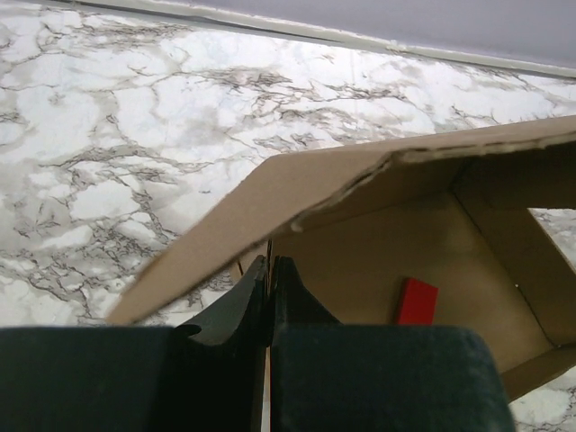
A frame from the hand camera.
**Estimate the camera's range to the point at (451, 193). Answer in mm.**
about 366 millimetres

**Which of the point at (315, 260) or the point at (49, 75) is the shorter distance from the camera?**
the point at (315, 260)

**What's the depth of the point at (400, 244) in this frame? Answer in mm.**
about 338 millimetres

